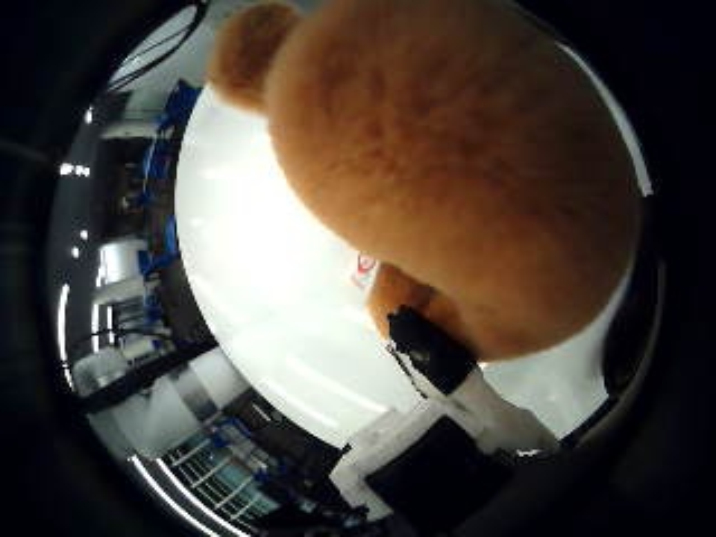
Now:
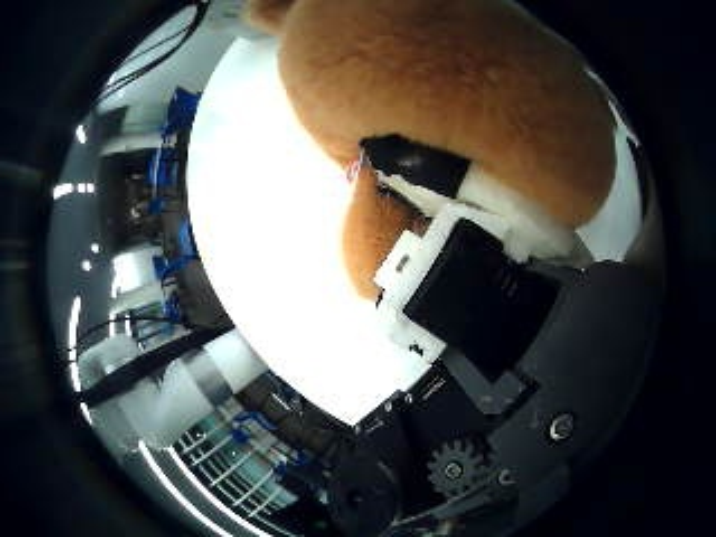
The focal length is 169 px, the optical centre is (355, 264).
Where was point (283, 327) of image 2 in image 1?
[267, 356]
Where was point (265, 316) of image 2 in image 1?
[249, 342]
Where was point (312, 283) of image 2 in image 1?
[298, 322]
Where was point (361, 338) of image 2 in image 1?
[344, 376]
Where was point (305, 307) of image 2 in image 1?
[290, 342]
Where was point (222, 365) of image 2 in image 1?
[207, 383]
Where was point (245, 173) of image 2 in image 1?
[232, 197]
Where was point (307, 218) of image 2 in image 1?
[295, 261]
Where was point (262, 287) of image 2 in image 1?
[247, 316]
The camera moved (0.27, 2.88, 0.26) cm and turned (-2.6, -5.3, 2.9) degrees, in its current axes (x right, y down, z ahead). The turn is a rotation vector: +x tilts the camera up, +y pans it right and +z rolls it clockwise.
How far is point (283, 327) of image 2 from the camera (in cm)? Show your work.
In image 1: (267, 356)
Lens distortion: too large to triangulate
Depth ≈ 16.9 cm
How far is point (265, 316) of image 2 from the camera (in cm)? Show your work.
In image 1: (249, 342)
Lens distortion: too large to triangulate
Depth ≈ 18.1 cm
